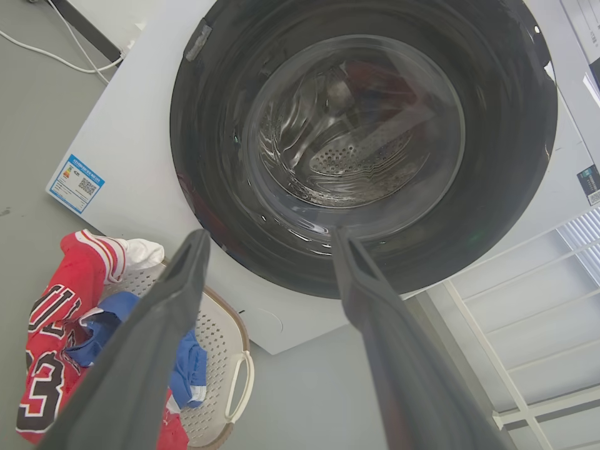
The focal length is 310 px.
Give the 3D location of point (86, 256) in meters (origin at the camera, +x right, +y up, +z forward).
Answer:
(-0.282, -0.042, 0.387)

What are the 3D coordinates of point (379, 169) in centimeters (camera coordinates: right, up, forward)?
(12.6, 9.0, 50.1)

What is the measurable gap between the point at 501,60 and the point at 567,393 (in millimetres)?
2007

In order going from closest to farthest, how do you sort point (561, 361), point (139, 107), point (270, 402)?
point (139, 107)
point (270, 402)
point (561, 361)

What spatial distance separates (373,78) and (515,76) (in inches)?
6.33

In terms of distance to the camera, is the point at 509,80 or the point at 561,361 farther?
the point at 561,361

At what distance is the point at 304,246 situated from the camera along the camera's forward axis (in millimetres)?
515

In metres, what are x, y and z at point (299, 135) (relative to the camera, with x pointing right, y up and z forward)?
(-0.003, 0.141, 0.480)

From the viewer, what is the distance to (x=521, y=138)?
376 mm

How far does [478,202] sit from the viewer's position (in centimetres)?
43.7

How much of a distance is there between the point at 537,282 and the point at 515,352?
1.352 feet

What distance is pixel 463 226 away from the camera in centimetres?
45.8

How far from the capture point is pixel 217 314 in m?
0.575

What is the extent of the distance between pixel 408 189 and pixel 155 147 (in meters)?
0.403

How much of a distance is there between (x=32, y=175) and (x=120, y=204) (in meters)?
0.212

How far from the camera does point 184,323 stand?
8.4 centimetres

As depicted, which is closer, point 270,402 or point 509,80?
point 509,80

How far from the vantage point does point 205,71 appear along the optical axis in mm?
367

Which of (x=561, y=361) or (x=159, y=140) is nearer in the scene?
(x=159, y=140)

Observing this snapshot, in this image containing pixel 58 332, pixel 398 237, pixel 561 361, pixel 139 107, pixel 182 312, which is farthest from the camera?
pixel 561 361

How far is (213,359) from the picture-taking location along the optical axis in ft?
1.898

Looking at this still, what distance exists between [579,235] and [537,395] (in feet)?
2.915

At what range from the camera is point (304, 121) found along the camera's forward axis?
0.465 m
